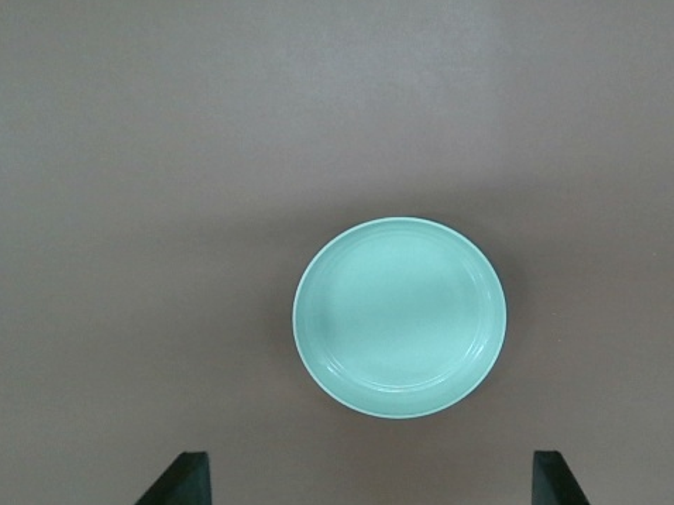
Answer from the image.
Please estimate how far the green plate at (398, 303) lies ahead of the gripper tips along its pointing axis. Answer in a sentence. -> The forward offset of the green plate at (398, 303) from the gripper's fingertips along the gripper's pointing direction is 36.0cm.
